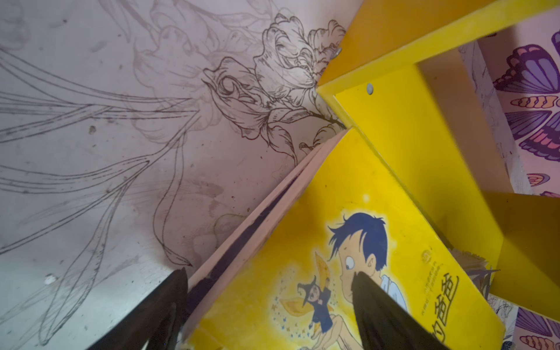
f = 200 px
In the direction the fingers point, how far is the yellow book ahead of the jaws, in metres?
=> 0.034 m
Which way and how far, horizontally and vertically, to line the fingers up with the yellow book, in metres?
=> Right by 0.047 m; up by 0.005 m
